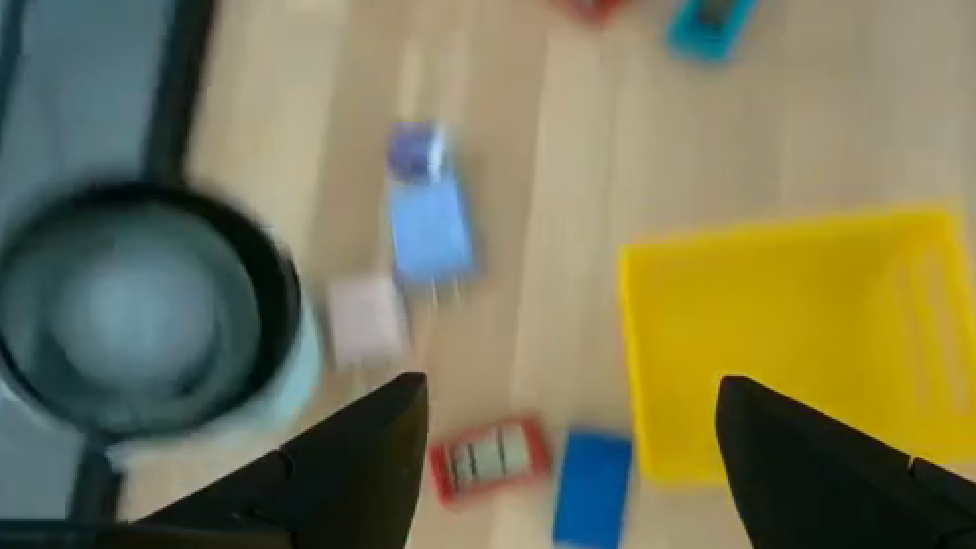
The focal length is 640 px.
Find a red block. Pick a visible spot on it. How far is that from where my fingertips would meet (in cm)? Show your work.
Where the fingertips would meet: pixel (570, 401), depth ≈ 11.0 cm
Red block: pixel (488, 459), depth ≈ 34.8 cm
Forward = object depth − fingertip depth = 34.8 − 11.0 = 23.8 cm
Right of the fingertips ≈ -2.3 cm
Down from the fingertips ≈ 7.4 cm
Distance = √(forward² + right² + down²) = √(23.8² + (-2.3)² + 7.4²) = 25.0 cm
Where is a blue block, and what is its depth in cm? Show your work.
Location: (595, 492)
Opposite edges: (557, 487), (625, 497)
Span in pixels = √((625 − 557)² + (497 − 487)²) = 69 px
Physical span ≈ 3.5 cm
Distance from the camera = focal length × physical span / span in pixels = 640 × 3.5 / 69 = 32.5 cm
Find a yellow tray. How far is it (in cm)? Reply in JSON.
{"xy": [813, 331], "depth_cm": 33.9}
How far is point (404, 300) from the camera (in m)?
0.385
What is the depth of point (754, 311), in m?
0.346
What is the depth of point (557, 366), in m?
0.362
